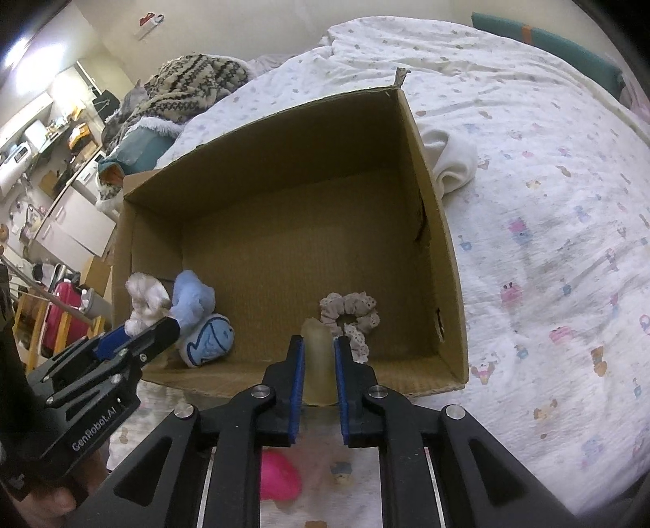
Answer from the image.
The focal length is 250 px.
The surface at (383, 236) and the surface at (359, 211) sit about 3 cm from each other.
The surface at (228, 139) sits 16 cm from the camera.
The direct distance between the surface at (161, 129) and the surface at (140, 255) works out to 52 cm.
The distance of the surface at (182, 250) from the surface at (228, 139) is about 18 cm.
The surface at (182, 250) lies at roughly 28 cm from the camera.
